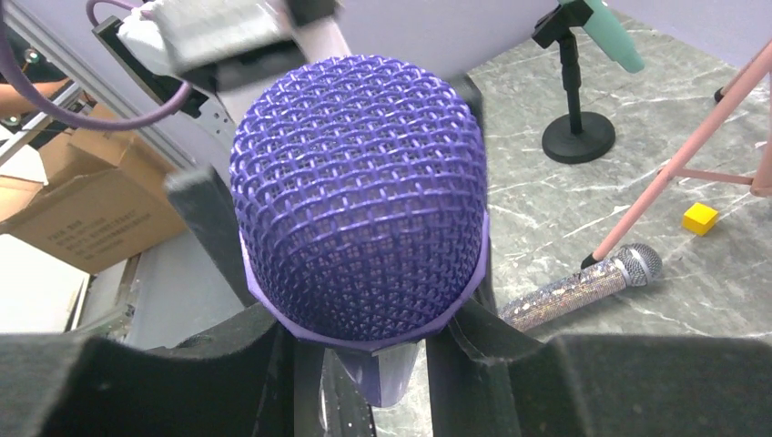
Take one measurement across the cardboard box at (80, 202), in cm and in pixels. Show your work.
Real span: about 40.1 cm
Edge pixels: (12, 235), (166, 162)
Span in pixels = sqrt((166 - 12)^2 + (235 - 162)^2) = 170 px
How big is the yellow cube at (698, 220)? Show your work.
Real span: about 3.4 cm
Edge pixels: (693, 232), (706, 206)
Span in pixels = sqrt((706 - 693)^2 + (232 - 206)^2) = 29 px
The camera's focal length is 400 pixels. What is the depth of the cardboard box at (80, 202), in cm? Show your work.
Depth = focal length * real span / span in pixels = 400 * 40.1 / 170 = 94.4 cm
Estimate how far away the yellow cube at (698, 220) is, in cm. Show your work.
Depth = focal length * real span / span in pixels = 400 * 3.4 / 29 = 46.9 cm
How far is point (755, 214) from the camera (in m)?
0.47
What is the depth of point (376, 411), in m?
0.51
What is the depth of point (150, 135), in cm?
86.2
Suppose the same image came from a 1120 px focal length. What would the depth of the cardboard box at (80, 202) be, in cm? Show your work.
Depth = focal length * real span / span in pixels = 1120 * 40.1 / 170 = 264.2 cm
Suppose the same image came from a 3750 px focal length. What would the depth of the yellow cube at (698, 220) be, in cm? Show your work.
Depth = focal length * real span / span in pixels = 3750 * 3.4 / 29 = 439.7 cm
